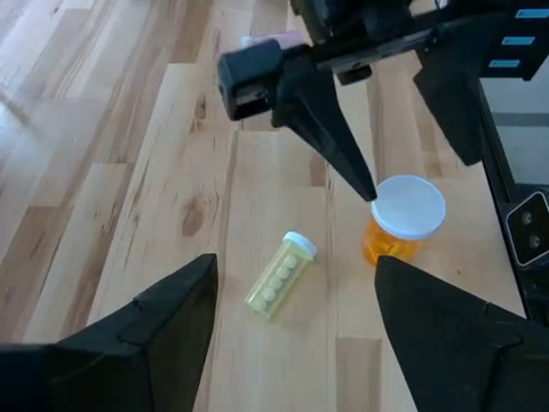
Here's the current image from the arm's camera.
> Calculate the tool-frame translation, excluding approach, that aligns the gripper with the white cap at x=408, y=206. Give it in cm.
7.7 cm right / 2.3 cm down.
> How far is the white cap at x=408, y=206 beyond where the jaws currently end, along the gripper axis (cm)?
12.3 cm.
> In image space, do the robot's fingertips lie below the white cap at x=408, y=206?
Yes.
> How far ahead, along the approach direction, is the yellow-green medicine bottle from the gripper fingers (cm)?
16.4 cm.
